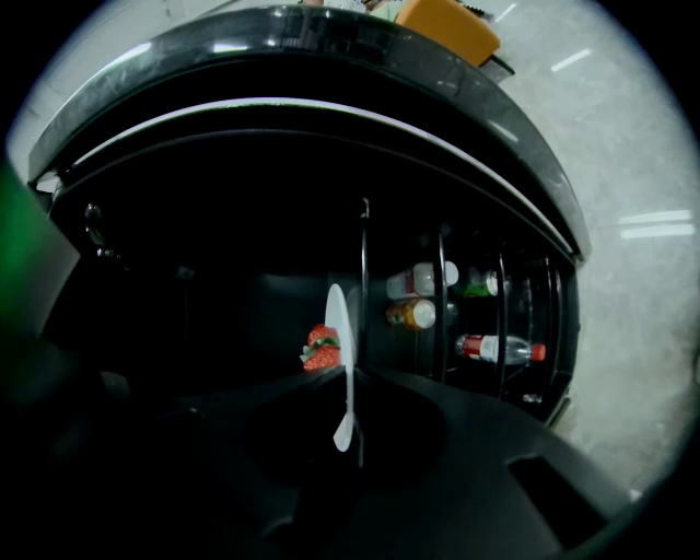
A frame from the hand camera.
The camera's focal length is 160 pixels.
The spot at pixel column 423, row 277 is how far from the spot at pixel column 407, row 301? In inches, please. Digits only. 2.7
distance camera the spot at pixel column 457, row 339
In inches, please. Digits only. 15.7
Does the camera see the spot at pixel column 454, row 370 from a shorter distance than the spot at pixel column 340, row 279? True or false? false
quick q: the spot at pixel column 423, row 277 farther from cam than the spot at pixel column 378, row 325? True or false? false
